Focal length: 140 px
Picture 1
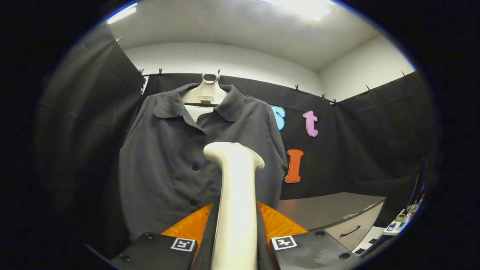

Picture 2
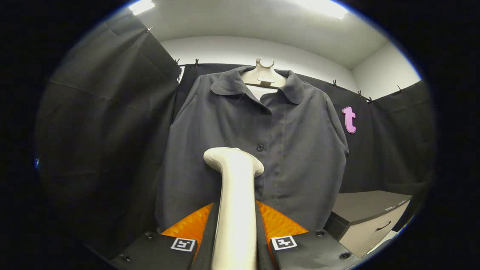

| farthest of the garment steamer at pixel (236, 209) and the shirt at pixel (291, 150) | shirt |
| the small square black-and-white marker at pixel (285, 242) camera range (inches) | 2.1 |
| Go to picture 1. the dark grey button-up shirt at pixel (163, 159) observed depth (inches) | 11.4 |
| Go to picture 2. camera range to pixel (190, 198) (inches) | 9.5 |
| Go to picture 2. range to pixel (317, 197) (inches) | 10.0 |
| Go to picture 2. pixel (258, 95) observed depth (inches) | 13.1 |
